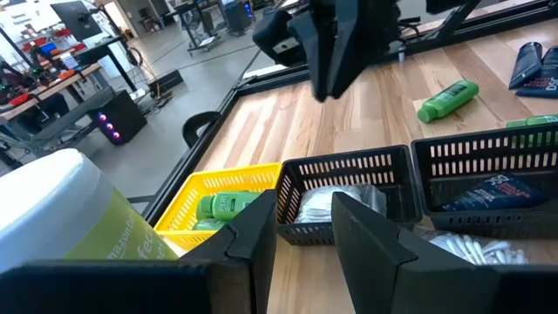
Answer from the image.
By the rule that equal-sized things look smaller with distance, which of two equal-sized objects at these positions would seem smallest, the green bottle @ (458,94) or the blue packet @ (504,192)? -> The green bottle
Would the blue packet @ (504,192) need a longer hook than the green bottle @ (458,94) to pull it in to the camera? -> No
